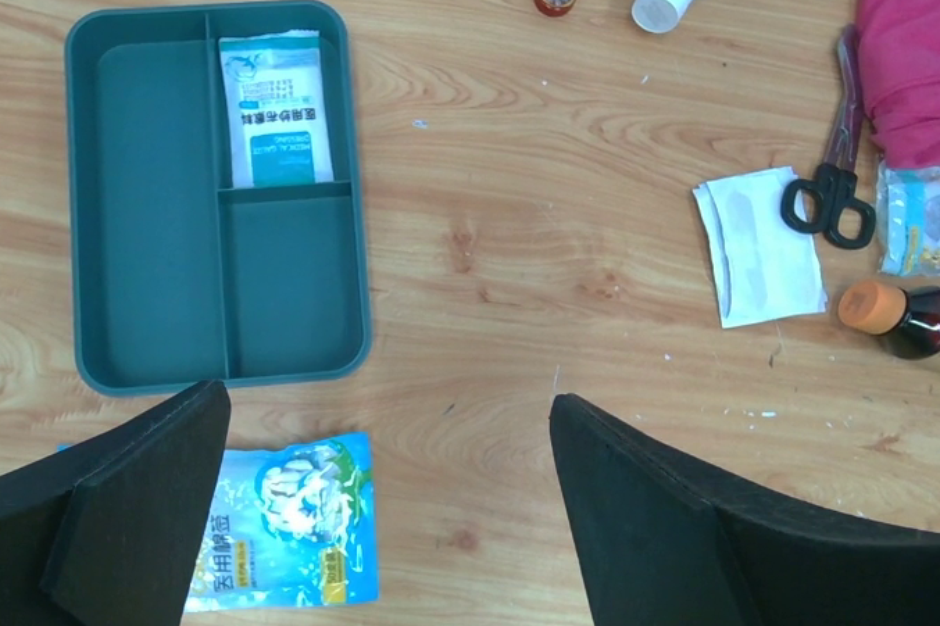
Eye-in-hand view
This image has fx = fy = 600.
Q1. From fingertips to the dark-teal tray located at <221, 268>, what's the distance (centimetres)? Format: JSON
A1. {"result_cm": 20}

Q2. left or right of the gripper, the white packet located at <270, 64>? Format: JSON
A2. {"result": "left"}

Q3. Given the gripper's current pointing direction, how far ahead of the fingertips is the white packet located at <270, 64> (centimetres)? Format: JSON
A3. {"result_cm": 27}

Q4. Would you say the brown bottle is left or right of the gripper? Format: JSON
A4. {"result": "right"}

Q5. How far in front of the end effector tip, along its axis, is the brown bottle (centimetres)? Format: JSON
A5. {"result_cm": 14}

